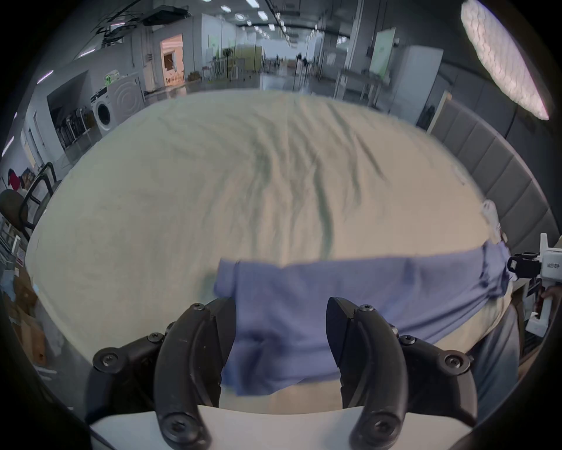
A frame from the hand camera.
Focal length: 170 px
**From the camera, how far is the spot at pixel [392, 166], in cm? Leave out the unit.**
35.3

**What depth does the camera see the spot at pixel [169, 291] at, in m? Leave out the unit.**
0.149

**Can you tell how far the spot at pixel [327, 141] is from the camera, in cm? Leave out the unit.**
36.8

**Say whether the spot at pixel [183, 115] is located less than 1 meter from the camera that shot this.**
yes

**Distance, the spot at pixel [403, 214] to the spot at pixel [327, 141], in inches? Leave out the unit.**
9.6

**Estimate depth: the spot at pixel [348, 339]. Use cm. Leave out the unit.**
7.2

